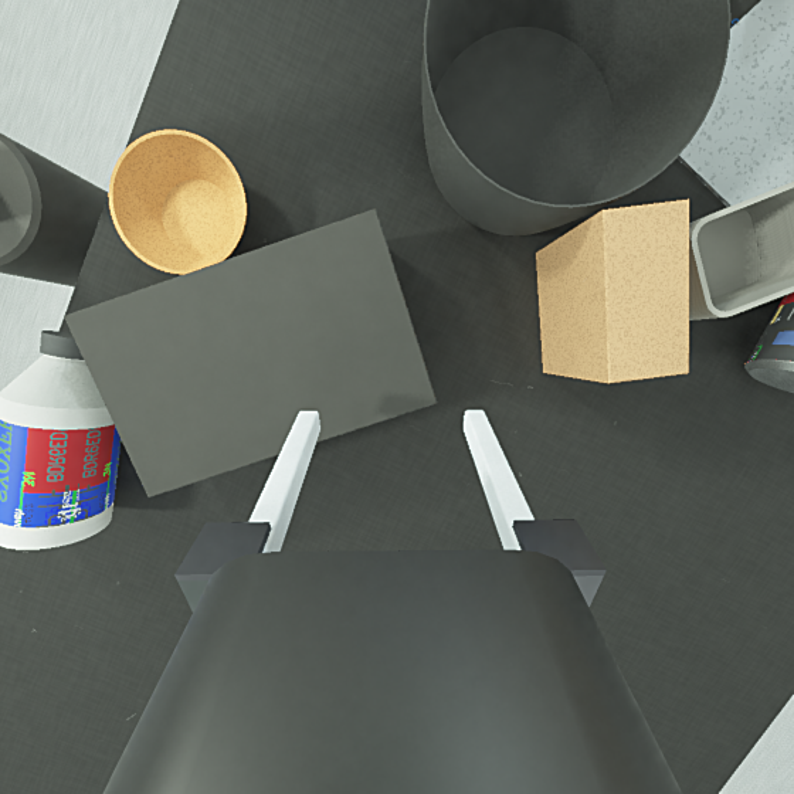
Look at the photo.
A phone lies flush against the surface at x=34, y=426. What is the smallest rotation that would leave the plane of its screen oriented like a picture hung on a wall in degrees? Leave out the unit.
74

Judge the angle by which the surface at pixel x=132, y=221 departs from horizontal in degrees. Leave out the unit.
60

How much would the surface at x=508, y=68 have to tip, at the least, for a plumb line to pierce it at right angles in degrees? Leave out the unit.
0

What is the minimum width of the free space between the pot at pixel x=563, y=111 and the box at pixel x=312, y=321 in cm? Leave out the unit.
4.7

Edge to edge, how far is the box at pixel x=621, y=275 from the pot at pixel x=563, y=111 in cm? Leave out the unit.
0.4

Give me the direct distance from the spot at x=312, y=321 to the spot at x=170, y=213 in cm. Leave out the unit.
14.1

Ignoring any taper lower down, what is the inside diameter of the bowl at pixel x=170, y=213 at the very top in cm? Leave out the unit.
8.0

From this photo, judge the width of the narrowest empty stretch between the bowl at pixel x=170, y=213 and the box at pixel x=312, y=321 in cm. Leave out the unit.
0.9

